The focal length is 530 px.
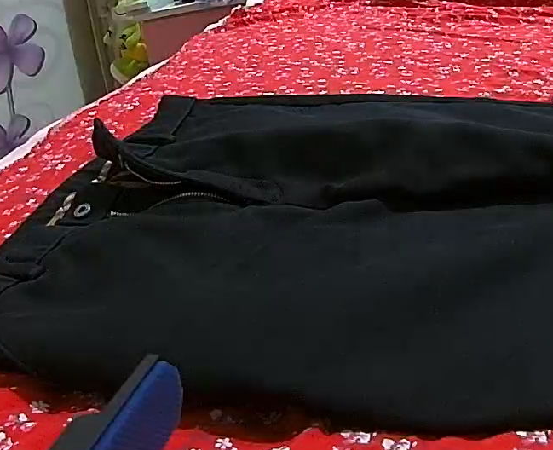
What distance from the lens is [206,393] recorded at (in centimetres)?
20.4

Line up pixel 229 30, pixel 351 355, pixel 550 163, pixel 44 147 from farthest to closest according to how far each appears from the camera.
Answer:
1. pixel 229 30
2. pixel 44 147
3. pixel 550 163
4. pixel 351 355

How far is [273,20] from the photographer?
1029 millimetres

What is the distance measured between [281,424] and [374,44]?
685 mm

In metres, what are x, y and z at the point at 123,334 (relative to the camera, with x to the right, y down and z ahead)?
(-0.073, 0.050, 0.234)

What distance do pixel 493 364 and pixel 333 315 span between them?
0.236ft

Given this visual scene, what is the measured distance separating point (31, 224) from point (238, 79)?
0.377 metres

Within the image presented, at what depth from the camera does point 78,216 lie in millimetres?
395

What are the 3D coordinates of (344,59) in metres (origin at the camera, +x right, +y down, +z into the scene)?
(0.090, -0.232, 0.707)

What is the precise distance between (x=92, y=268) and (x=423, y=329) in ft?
0.625

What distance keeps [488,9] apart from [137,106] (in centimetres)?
67.6

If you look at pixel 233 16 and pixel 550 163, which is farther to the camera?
pixel 233 16

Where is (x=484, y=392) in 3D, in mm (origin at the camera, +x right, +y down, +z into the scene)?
(76, 64, 180)

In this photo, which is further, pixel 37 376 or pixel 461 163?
pixel 461 163

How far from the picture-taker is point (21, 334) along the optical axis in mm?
243

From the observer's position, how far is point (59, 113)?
1915 millimetres

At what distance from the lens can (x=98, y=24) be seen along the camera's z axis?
192.4cm

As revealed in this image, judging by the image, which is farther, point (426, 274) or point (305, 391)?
point (426, 274)

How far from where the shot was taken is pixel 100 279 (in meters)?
0.284

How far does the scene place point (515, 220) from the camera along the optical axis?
0.277m

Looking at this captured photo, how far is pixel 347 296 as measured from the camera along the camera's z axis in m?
0.237

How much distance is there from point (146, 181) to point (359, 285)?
0.717 feet

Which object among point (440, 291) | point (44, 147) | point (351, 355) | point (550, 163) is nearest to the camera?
point (351, 355)
